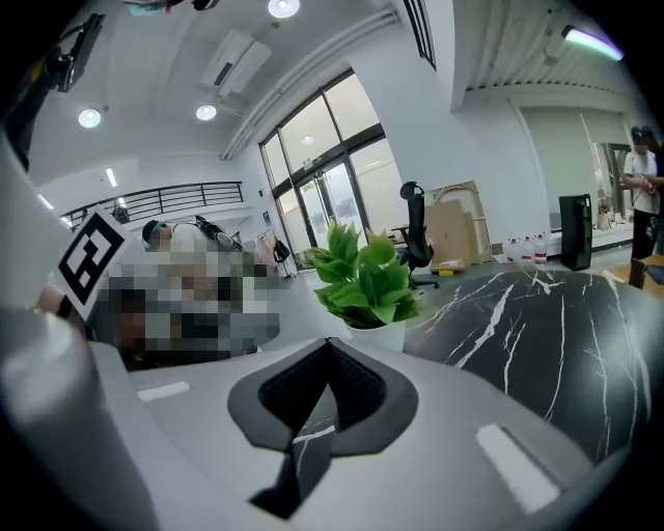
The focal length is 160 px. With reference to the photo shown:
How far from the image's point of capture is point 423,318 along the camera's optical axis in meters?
0.319

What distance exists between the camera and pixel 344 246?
0.268m

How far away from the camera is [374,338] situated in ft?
0.726

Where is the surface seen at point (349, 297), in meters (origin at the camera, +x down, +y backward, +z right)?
(0.051, -0.235, 0.027)

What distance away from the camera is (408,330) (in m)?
0.304

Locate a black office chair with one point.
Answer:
(417, 223)

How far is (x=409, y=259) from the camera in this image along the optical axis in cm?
145.1

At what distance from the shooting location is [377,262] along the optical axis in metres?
0.244

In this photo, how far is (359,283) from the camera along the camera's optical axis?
0.796 feet

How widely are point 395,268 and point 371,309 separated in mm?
75

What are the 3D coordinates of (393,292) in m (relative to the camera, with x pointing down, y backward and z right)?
(0.044, -0.224, 0.093)

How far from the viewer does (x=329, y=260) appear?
27.4 centimetres

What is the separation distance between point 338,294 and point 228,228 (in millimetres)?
5535
